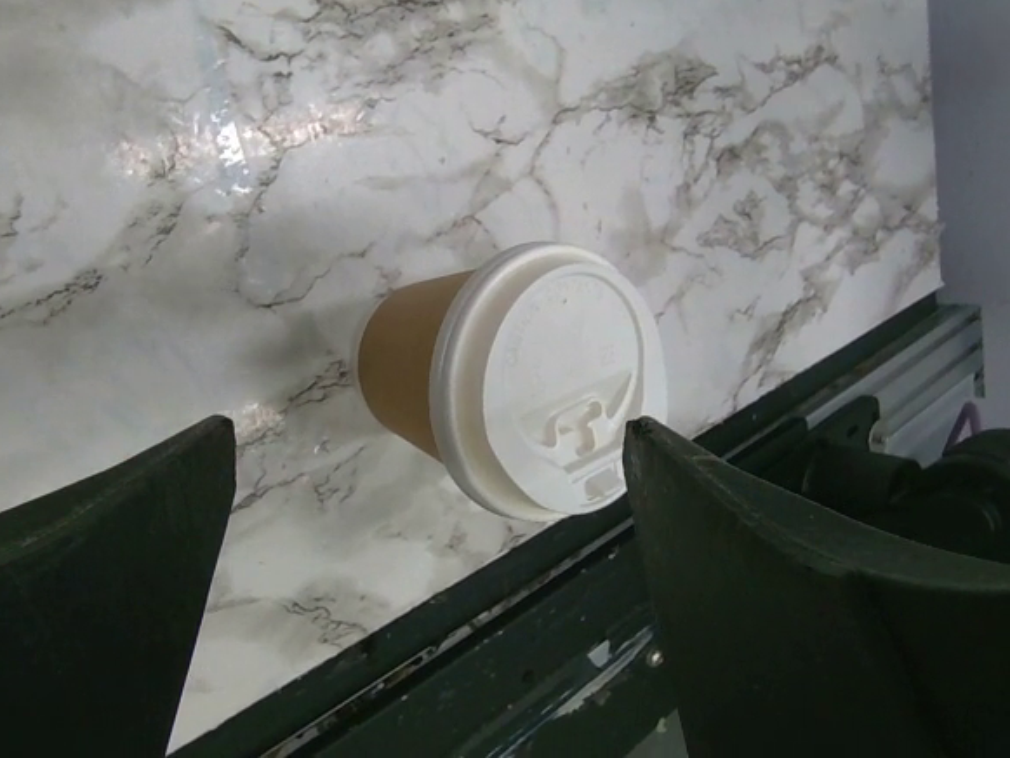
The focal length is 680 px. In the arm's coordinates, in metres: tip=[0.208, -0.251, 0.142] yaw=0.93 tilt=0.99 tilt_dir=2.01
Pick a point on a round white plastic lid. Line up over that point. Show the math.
Round white plastic lid: pixel (548, 353)
Spot straight below the gripper: (242, 389)
Offset right in the image ≈ 0.061 m
Offset up in the image ≈ 0.015 m
Image right, in the arm's axes = (cos(yaw), sin(yaw)) = (cos(0.93), sin(0.93)) = (0.598, 0.802)
Image up, in the arm's axes = (-sin(yaw), cos(yaw)) = (-0.802, 0.598)
Move = offset right × image right + offset up × image up = 0.061 × (0.598, 0.802) + 0.015 × (-0.802, 0.598) = (0.024, 0.058) m
New position = tip + move = (0.208, -0.251) + (0.024, 0.058) = (0.232, -0.193) m
Distance to move = √(0.024² + 0.058²) = 0.063 m
Lined up before moving (within 0.02 m)? 0.063 ≥ 0.02, so no
